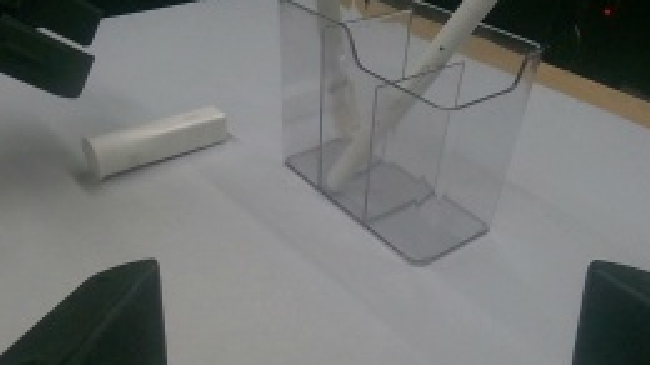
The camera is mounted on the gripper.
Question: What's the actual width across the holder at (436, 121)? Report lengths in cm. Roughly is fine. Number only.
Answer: 13

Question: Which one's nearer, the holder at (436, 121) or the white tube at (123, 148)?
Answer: holder

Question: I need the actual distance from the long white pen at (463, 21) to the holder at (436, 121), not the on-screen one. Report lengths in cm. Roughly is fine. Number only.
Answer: 7

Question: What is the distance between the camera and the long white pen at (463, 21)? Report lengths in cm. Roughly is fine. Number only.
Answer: 25

